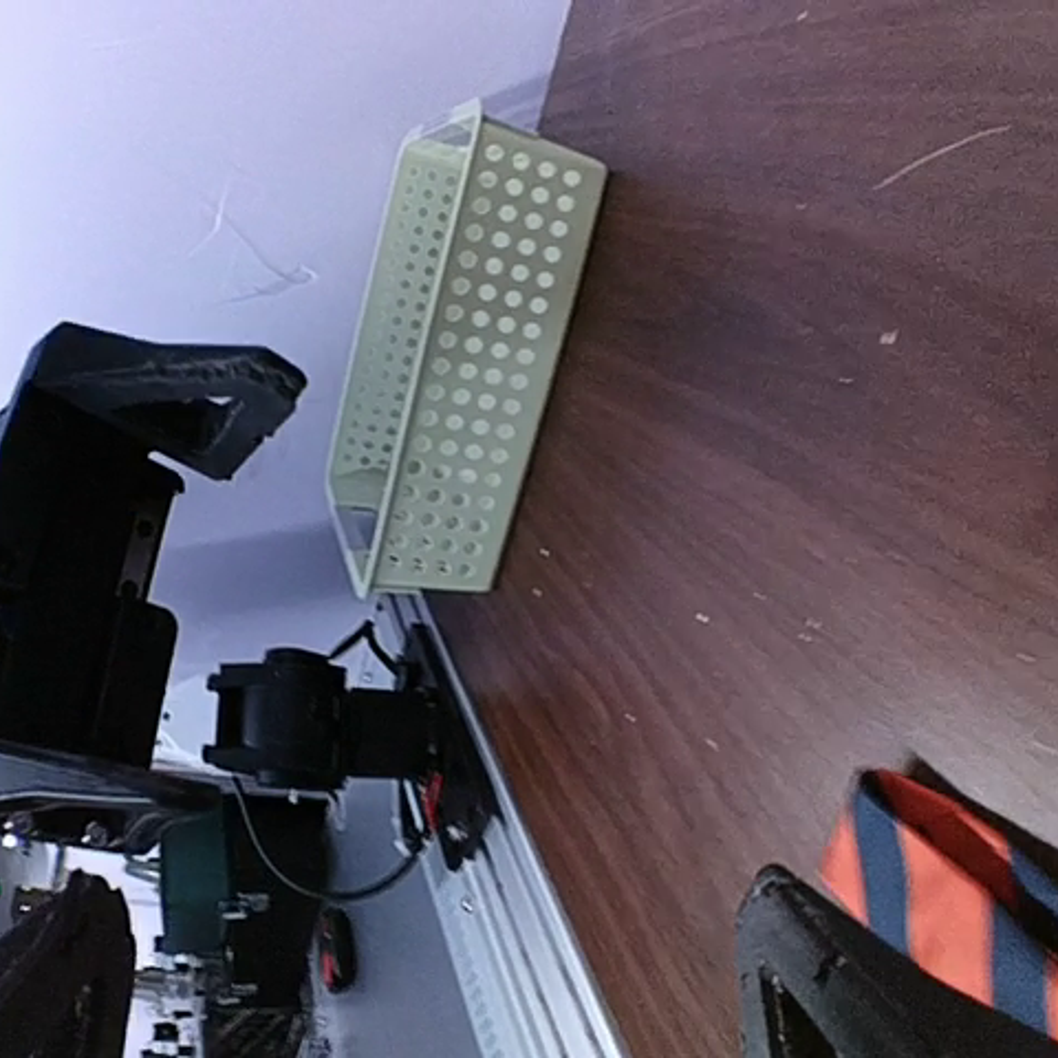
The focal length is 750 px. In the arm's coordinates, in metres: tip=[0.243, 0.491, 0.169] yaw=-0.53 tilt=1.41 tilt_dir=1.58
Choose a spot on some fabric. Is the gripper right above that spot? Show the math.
Fabric: at (933, 880)
Where the gripper would land: (1022, 844)
Error right in the picture ~ -0.019 m
Error up in the picture ~ -0.002 m
Picture right, in the arm's axes = (cos(yaw), sin(yaw)) = (cos(-0.53), sin(-0.53)) = (0.863, -0.506)
Picture up, in the arm's axes = (-sin(yaw), cos(yaw)) = (0.506, 0.863)
Move = error right * picture right + error up * picture up = -0.019 * (0.863, -0.506) + (-0.002) * (0.506, 0.863) = (-0.017, 0.008) m
Goal = tip + move = (0.243, 0.491) + (-0.017, 0.008) = (0.226, 0.499) m
Distance to move = sqrt((-0.017)**2 + 0.008**2) = 0.019 m
Lined up (within 0.02 m)? 0.019 < 0.02, so yes
